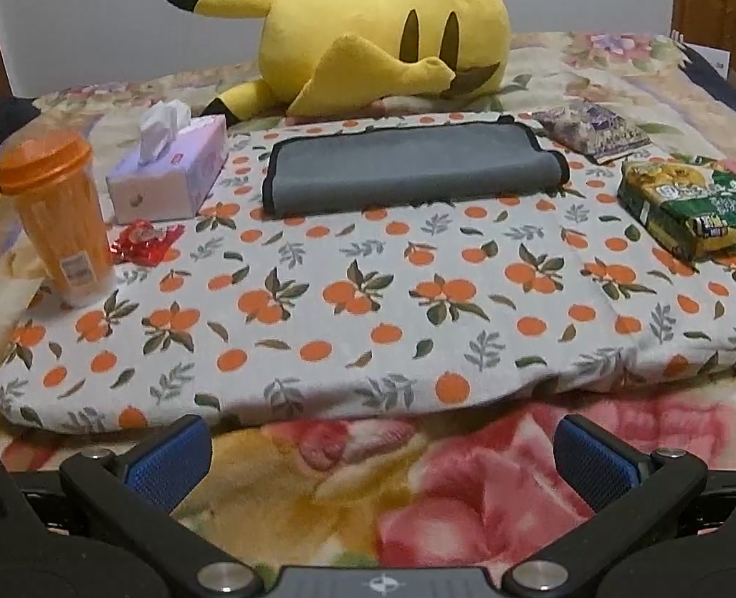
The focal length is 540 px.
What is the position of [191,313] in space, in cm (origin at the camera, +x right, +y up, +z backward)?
(-13.5, -1.1, -39.4)

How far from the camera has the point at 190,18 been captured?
5.263 feet

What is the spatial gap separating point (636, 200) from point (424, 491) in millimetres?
341

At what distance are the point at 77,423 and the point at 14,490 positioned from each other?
286 mm

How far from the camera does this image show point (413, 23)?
71.0 centimetres

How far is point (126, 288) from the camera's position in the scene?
0.429 meters

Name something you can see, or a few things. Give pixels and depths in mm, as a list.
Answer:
- yellow plush (381,30): 707 mm
- orange-print cloth (381,302): 391 mm
- green snack bag (700,216): 396 mm
- red wrapper (144,241): 462 mm
- dark hem (268,180): 506 mm
- tissue box (165,166): 486 mm

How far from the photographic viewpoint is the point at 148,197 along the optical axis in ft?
1.637

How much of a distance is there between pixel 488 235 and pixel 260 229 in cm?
20.7

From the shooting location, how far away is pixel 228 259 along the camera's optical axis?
451mm

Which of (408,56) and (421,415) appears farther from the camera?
(408,56)

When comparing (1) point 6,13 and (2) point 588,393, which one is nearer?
(2) point 588,393

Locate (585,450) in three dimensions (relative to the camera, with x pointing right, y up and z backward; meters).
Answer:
(0.054, -0.038, -0.121)

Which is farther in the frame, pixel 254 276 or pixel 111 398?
pixel 254 276

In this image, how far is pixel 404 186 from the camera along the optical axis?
0.500m

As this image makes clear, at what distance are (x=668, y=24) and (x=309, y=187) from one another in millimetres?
1998

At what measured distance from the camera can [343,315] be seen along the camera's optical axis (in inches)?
15.10

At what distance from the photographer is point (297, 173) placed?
1.783 ft
